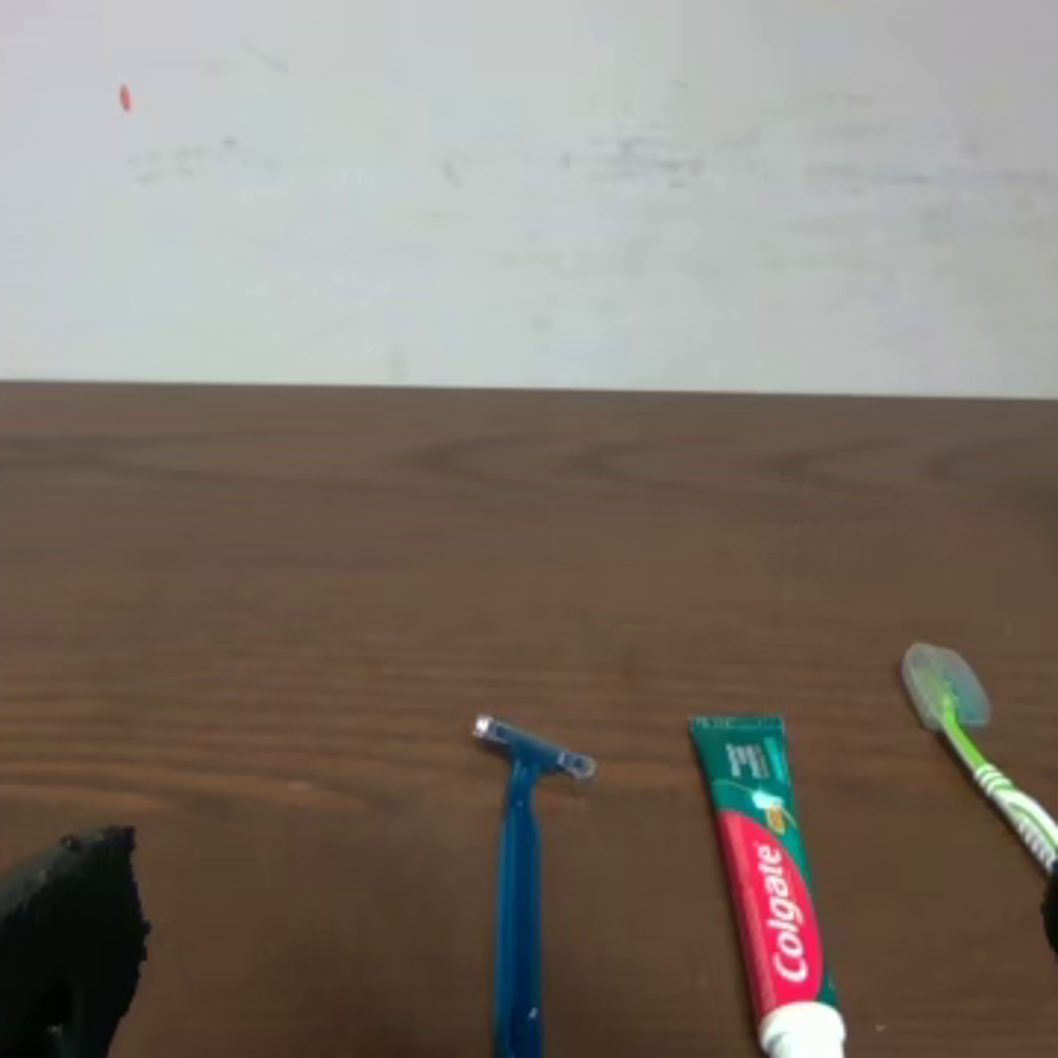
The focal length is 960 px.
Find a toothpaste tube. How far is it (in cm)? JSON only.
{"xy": [736, 739], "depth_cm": 34.1}
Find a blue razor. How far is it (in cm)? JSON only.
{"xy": [533, 753], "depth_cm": 33.9}
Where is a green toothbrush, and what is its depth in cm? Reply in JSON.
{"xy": [944, 689], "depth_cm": 36.7}
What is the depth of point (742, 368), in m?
0.624
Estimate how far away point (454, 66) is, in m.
0.518
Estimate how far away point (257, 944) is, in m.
0.273
